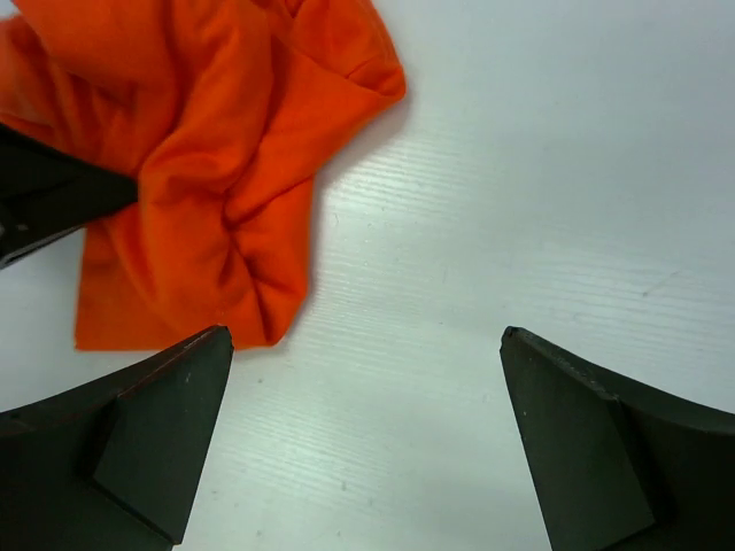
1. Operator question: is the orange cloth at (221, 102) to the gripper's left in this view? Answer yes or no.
Yes
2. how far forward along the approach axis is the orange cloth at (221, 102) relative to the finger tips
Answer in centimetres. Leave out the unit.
13.0
